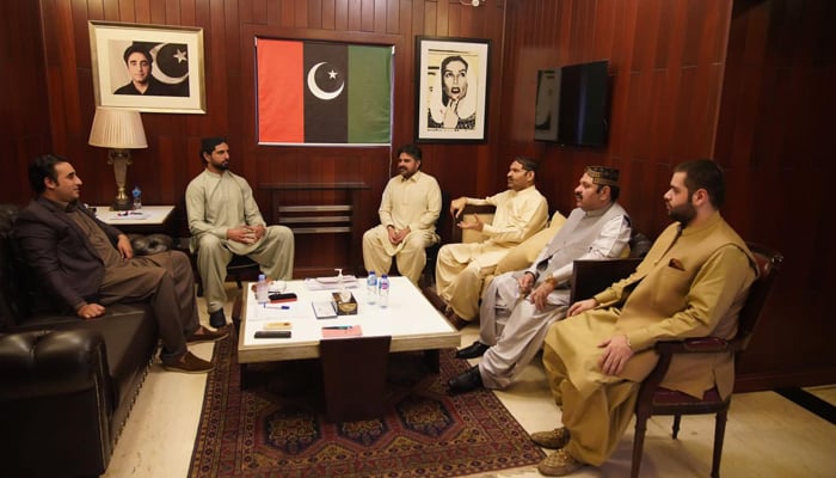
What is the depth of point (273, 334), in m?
2.730
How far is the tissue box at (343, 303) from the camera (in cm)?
306.1
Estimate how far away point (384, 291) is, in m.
3.213
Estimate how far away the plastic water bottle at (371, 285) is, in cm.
335.2
